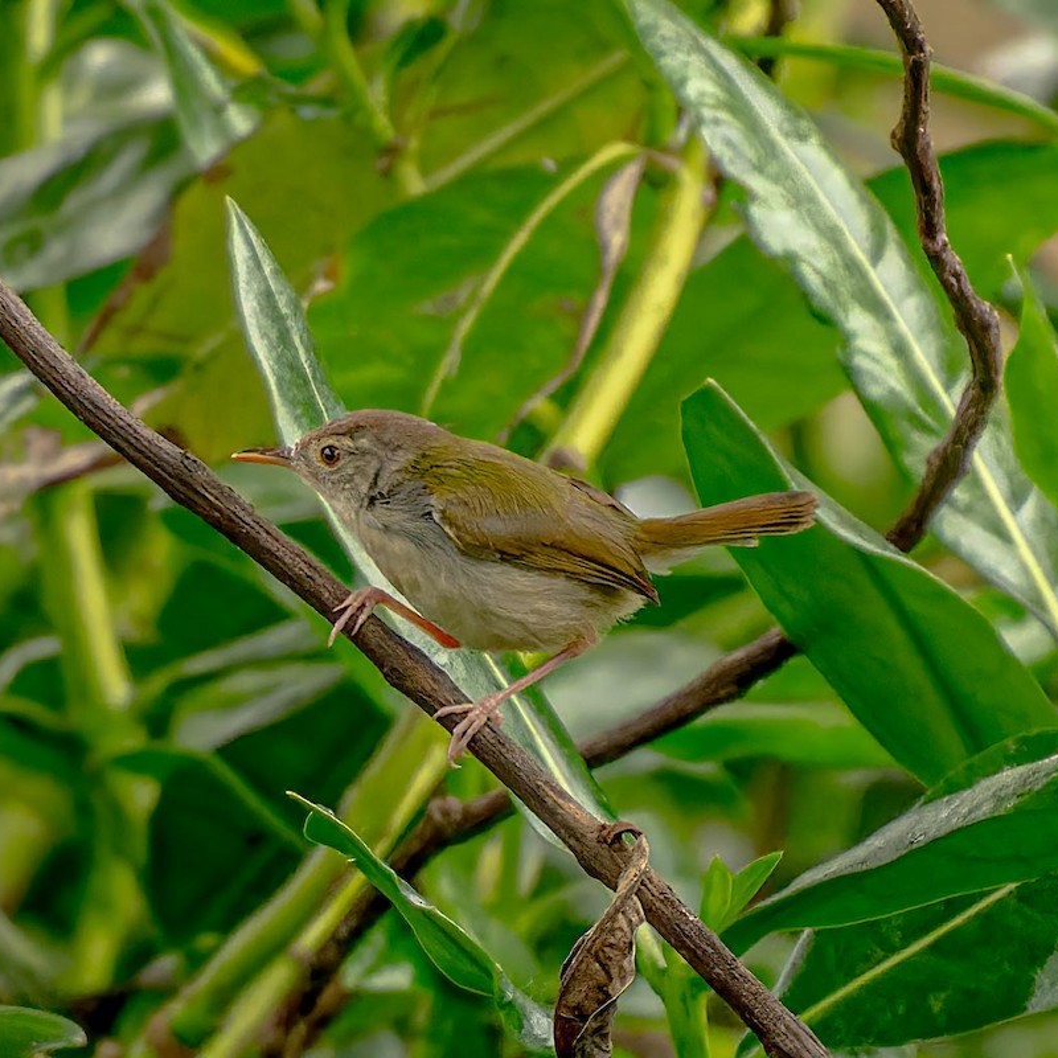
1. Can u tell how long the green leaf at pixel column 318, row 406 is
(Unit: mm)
123 millimetres
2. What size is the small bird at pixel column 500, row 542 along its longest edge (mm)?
115 millimetres
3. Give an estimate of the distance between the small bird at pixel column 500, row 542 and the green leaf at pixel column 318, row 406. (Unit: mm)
69 millimetres
